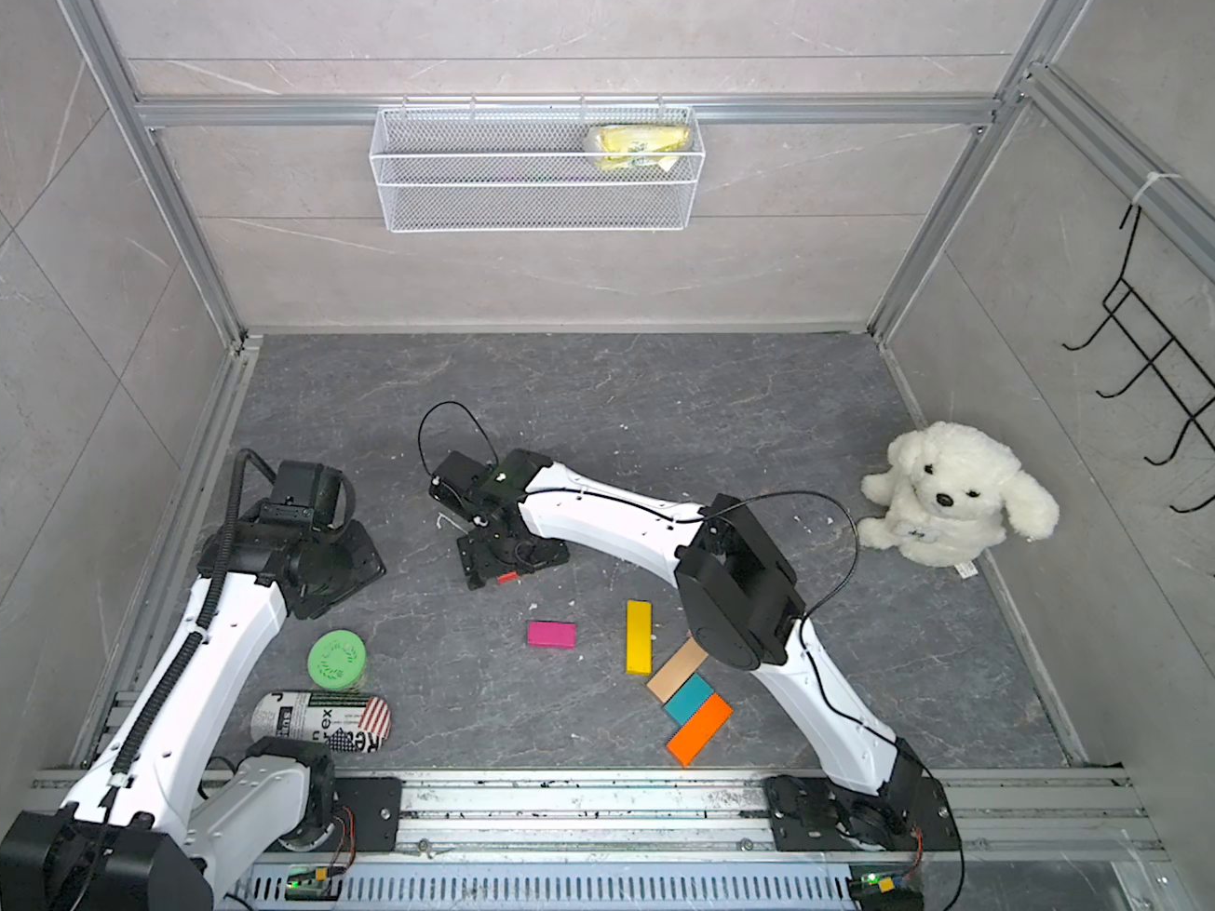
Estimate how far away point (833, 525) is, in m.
0.984
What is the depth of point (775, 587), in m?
0.592
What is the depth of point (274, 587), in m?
0.532
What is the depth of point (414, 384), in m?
1.156
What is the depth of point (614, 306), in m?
1.236
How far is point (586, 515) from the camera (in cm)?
63.1
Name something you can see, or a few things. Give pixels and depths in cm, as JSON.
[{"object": "yellow block", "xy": [638, 643], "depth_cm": 86.1}, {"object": "magenta block", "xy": [550, 636], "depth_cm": 88.1}, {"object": "teal block", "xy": [690, 699], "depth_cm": 82.1}, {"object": "printed can lying", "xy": [344, 721], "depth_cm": 78.2}, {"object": "green lid jar", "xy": [336, 660], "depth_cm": 81.8}, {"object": "white wire basket", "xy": [587, 173], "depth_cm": 90.8}]
